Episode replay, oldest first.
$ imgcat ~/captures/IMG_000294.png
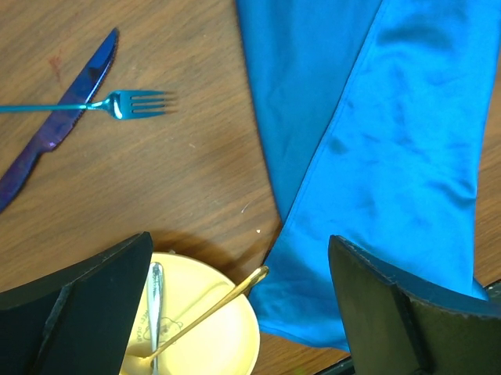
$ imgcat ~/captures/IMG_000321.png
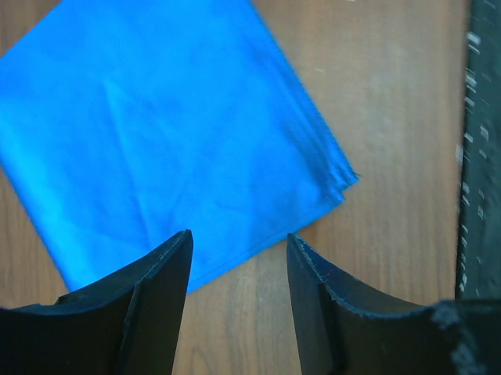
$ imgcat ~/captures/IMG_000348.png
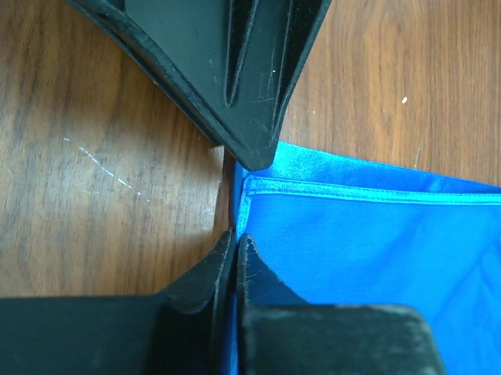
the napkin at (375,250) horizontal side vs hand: Right.
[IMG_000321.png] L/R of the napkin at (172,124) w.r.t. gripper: Left.
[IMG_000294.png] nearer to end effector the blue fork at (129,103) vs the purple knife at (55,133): The blue fork.
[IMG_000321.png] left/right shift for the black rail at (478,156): Right by 147 mm.
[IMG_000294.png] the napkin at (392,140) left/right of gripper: Right.
